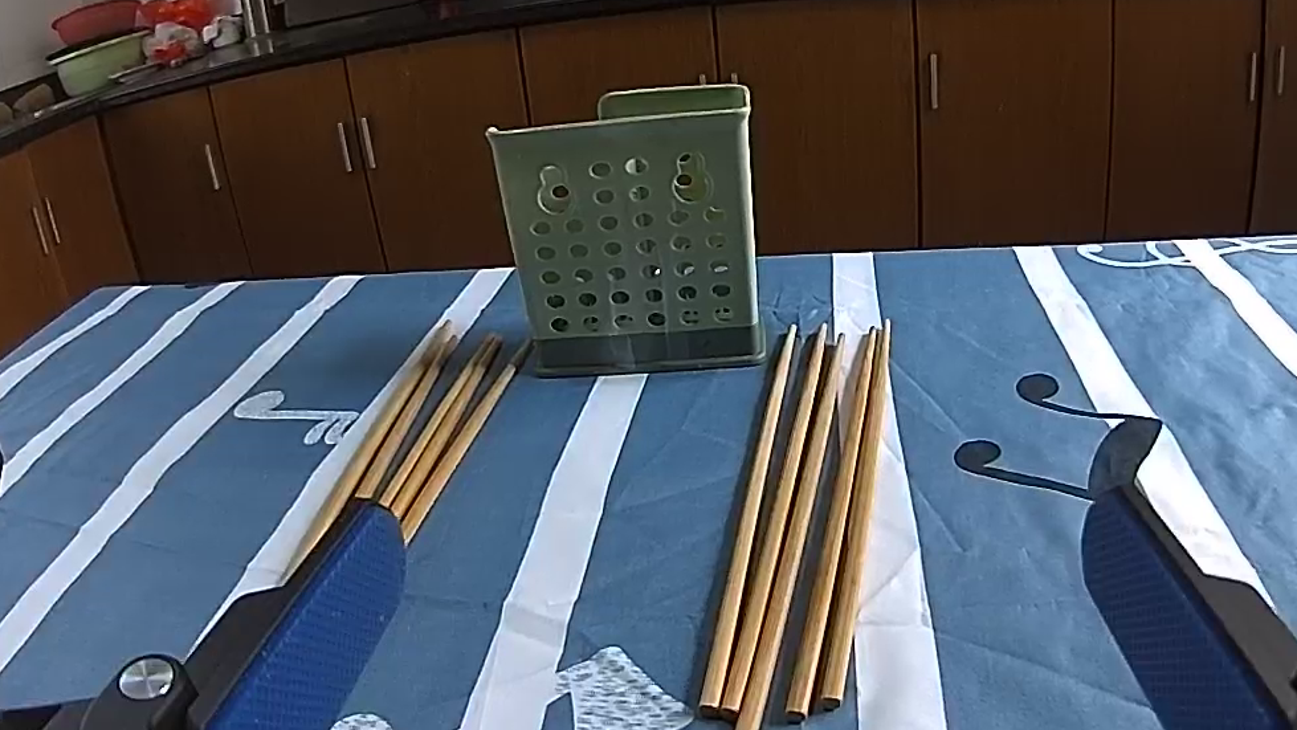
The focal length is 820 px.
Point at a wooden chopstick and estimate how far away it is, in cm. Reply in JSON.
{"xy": [773, 407], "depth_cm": 38.6}
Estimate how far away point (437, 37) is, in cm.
144.0
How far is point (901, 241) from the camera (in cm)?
161.5
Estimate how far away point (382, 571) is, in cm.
10.3
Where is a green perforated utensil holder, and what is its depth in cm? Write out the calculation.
Position in the image: (625, 209)
Edge pixels: (616, 93), (639, 371)
Size in the image = √((639 − 616)² + (371 − 93)²) = 279 px
Physical size ≈ 15.0 cm
Depth = focal length × physical size / size in the image = 820 × 15.0 / 279 = 44.1 cm
